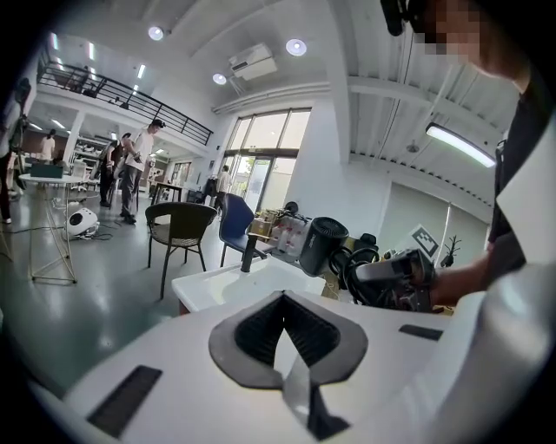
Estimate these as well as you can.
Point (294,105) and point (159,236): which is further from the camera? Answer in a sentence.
Point (294,105) is the farther one.

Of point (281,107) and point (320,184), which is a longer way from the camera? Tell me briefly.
point (281,107)

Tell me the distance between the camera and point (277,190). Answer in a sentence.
The camera is 375 centimetres from point (277,190).

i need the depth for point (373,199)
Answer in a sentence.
Its depth is about 248 centimetres.

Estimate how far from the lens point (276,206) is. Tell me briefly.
Depth: 373 centimetres.

